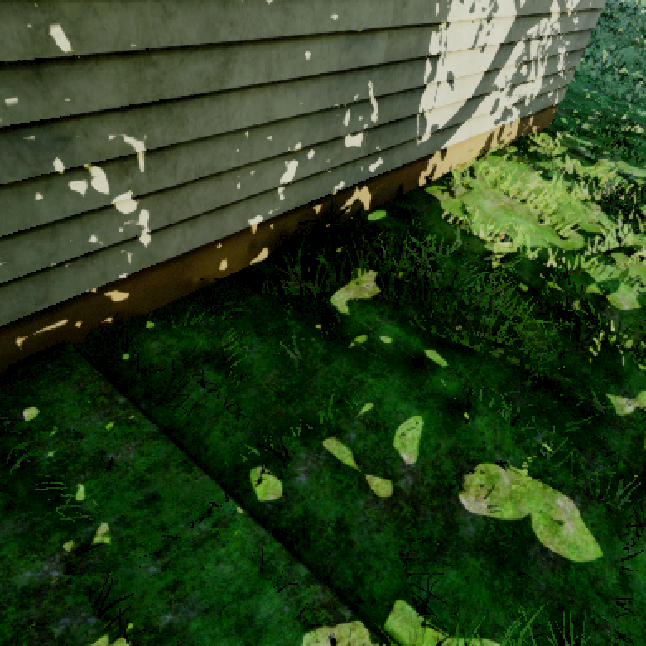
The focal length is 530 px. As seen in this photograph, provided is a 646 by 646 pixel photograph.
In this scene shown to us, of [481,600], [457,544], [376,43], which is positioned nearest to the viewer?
[481,600]

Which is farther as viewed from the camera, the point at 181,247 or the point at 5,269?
the point at 181,247

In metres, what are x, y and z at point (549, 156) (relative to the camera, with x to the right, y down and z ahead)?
(3.12, -2.28, 7.07)

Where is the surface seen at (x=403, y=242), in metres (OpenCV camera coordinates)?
(0.70, -0.68, 4.46)

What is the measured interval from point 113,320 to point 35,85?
1.48 m

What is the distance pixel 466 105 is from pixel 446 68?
2.62ft

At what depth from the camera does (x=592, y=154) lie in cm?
734

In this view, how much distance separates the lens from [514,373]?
147 inches

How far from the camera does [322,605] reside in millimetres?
2374

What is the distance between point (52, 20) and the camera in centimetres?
231

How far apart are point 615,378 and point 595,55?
11731mm

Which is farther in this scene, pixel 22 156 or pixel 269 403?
pixel 269 403

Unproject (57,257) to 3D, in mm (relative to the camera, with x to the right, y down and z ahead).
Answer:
(-1368, -337, 2914)

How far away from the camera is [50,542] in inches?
96.9

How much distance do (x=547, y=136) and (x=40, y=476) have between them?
7687 mm

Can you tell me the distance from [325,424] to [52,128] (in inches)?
80.2

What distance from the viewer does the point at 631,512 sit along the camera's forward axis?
9.79 feet

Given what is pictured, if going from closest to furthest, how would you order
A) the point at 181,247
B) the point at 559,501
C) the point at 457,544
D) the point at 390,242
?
the point at 457,544 < the point at 559,501 < the point at 181,247 < the point at 390,242

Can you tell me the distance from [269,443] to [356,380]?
2.55 feet

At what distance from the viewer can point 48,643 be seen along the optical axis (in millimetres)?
2174

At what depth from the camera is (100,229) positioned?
3.02 meters

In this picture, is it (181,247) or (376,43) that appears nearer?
(181,247)

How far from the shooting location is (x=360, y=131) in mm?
4342
